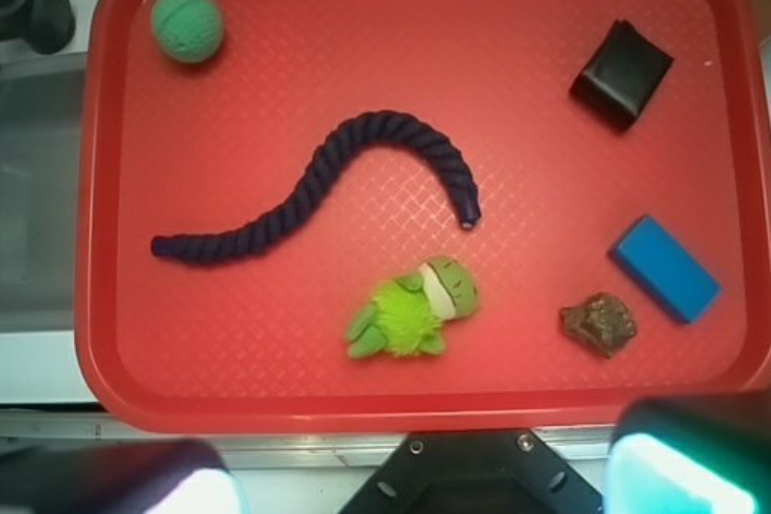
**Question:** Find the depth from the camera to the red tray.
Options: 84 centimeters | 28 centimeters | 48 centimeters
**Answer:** 28 centimeters

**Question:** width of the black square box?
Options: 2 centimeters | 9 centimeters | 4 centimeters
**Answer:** 4 centimeters

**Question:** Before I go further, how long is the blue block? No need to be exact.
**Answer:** 6 centimeters

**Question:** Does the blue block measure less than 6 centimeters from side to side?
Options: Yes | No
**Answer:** Yes

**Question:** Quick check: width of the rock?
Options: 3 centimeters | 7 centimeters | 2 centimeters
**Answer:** 3 centimeters

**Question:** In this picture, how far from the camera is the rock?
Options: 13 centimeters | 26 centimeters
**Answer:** 26 centimeters

